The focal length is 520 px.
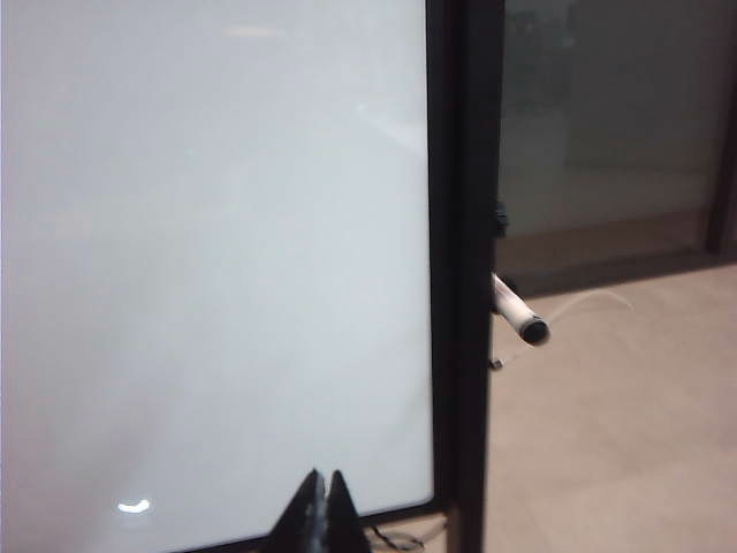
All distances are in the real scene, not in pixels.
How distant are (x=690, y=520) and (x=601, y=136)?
1260mm

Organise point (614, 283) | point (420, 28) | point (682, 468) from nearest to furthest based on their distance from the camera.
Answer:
point (420, 28) → point (682, 468) → point (614, 283)

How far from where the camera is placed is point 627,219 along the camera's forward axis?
2043 mm

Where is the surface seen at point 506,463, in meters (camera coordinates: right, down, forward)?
(0.335, 0.483, 1.343)

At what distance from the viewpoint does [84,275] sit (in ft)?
0.94

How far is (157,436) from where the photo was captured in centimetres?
33.3

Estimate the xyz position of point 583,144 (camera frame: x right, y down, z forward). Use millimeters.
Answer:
(739, -462, 1868)

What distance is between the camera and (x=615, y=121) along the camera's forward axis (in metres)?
1.85

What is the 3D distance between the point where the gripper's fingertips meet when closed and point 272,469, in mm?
288

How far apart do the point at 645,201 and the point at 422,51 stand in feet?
6.66

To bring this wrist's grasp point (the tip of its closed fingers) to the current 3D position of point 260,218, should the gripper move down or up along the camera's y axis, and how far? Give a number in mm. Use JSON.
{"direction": "up", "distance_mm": 69}

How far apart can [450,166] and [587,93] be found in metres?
1.74

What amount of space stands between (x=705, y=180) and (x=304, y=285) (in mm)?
2205

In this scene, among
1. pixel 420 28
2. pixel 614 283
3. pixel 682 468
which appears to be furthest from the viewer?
pixel 614 283

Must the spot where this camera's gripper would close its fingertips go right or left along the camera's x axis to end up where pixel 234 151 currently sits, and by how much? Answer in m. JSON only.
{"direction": "left", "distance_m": 0.065}

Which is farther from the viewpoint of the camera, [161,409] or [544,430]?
[544,430]

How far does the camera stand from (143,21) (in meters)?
0.25

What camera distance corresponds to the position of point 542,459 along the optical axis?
134.9 cm

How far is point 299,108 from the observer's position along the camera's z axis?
0.28m

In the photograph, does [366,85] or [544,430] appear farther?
[544,430]

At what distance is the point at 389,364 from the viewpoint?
34.6 cm

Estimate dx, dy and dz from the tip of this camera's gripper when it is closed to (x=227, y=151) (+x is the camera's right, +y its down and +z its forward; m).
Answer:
(-0.069, -0.102, 0.180)

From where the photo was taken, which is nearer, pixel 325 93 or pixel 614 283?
pixel 325 93

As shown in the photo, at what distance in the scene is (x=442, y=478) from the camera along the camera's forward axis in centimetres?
38.9

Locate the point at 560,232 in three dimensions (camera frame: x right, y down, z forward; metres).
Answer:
(0.708, -0.163, 2.009)

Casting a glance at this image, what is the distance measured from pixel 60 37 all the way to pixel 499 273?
1.90 meters

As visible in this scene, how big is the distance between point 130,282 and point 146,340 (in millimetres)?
37
